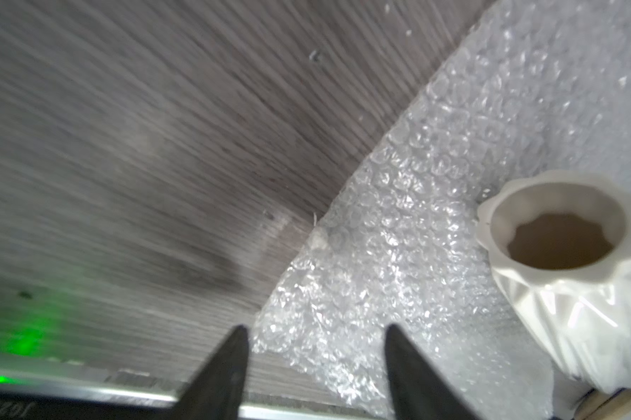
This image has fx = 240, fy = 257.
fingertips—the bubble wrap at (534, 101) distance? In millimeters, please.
139
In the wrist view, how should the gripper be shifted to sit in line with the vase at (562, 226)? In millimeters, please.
right 121, up 29
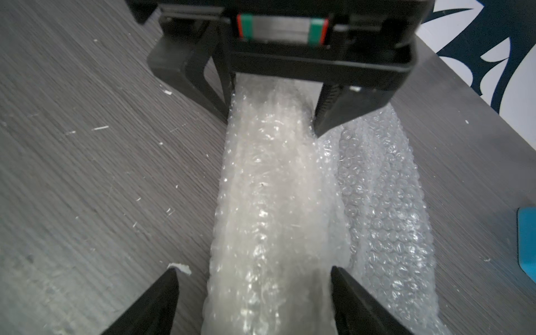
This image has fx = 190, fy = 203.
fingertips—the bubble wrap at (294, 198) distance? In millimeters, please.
43
